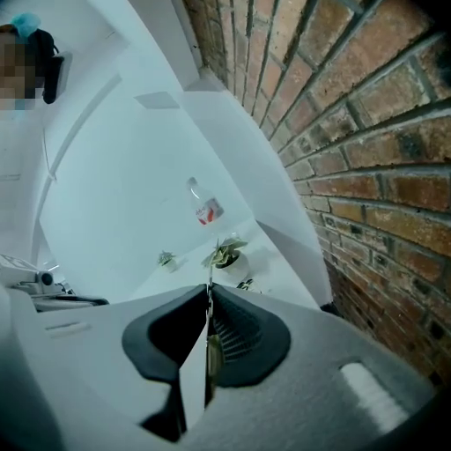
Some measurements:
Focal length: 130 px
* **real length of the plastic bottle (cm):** 12.1
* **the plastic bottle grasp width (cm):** 5.6
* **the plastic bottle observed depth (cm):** 31.3
